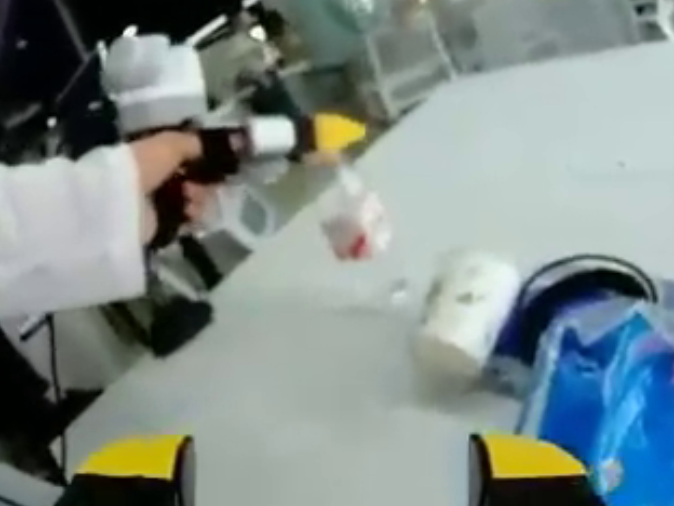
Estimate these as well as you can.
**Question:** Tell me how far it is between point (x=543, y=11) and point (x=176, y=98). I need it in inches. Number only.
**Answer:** 41.7

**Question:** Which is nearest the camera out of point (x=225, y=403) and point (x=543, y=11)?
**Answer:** point (x=225, y=403)

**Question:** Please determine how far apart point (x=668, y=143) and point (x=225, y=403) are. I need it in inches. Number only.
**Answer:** 22.8

